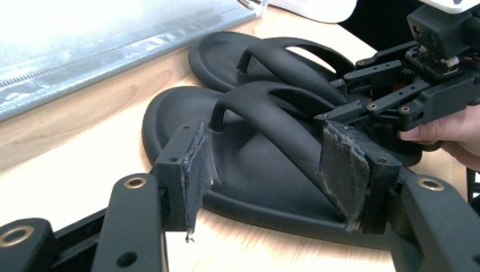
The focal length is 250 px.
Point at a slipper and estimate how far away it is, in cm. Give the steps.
Position in the image: (264, 193)
Opposite edges: (256, 224), (286, 85)
Size in the image = sqrt((286 - 256)^2 + (224 - 85)^2) = 142 px
Real size: about 11.3 cm
Depth = focal length * real size / size in the image = 250 * 11.3 / 142 = 19.9 cm
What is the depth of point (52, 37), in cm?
22.7
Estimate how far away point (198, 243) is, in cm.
16.7
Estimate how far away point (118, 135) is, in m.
0.19
